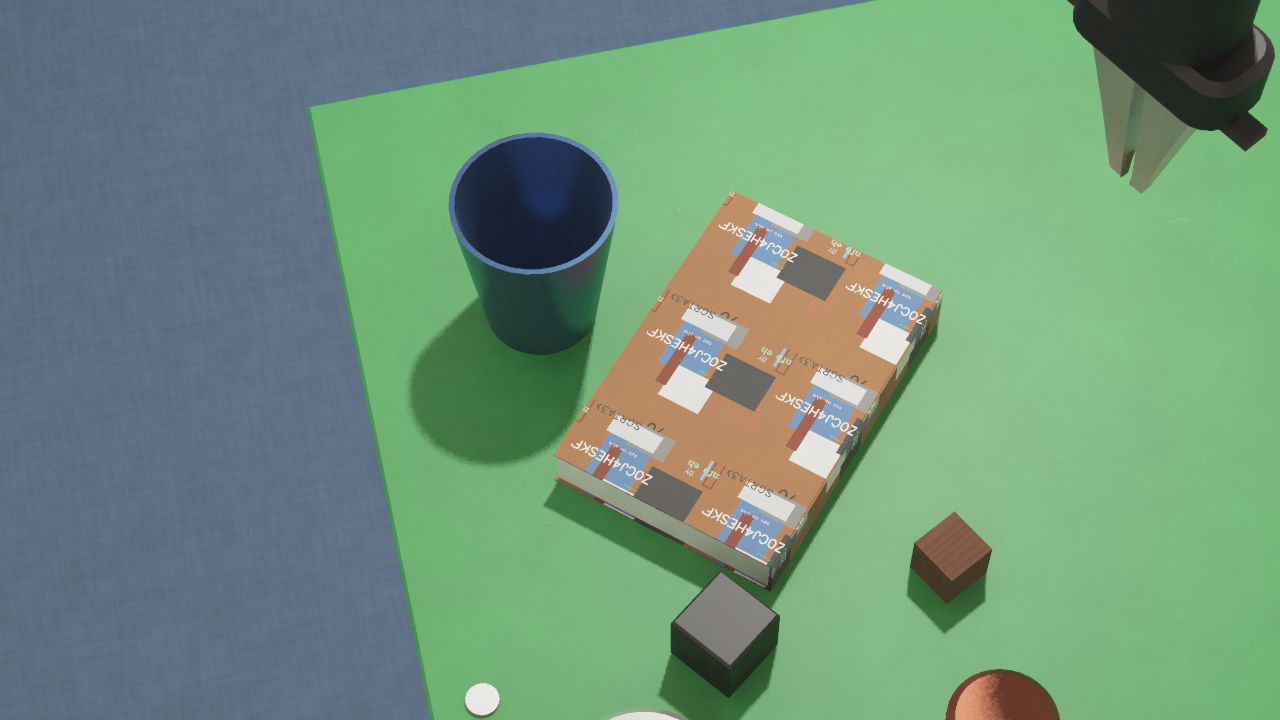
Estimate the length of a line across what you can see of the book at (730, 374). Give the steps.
Actual span ≈ 13.8 cm
Endpoints: (644, 321), (856, 451)
Apparent span = √((856 - 644)² + (451 - 321)²) = 249 px
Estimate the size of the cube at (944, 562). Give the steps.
Actual span ≈ 3.8 cm
Endpoints: (925, 582), (975, 532)
Apparent span = √((975 - 925)² + (582 - 532)²) = 71 px
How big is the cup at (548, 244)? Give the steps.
Actual span ≈ 12.4 cm
Endpoints: (508, 136), (583, 337)
Apparent span = √((583 - 508)² + (337 - 136)²) = 215 px
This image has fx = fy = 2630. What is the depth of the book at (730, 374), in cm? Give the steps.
Distance from the camera = focal length × actual span / apparent span = 2630 × 13.8 / 249 = 145.8 cm
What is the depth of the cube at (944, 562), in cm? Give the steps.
Distance from the camera = focal length × actual span / apparent span = 2630 × 3.8 / 71 = 140.8 cm
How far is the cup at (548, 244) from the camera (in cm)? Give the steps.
Distance from the camera = focal length × actual span / apparent span = 2630 × 12.4 / 215 = 151.7 cm
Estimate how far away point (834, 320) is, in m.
1.45
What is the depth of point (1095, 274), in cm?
149.4
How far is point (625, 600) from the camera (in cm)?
139.4
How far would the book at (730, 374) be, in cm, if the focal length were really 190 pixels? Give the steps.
Distance from the camera = focal length × actual span / apparent span = 190 × 13.8 / 249 = 10.5 cm
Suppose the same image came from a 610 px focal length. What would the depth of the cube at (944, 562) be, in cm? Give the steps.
Distance from the camera = focal length × actual span / apparent span = 610 × 3.8 / 71 = 32.6 cm
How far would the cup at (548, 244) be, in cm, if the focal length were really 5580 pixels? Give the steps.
Distance from the camera = focal length × actual span / apparent span = 5580 × 12.4 / 215 = 321.8 cm
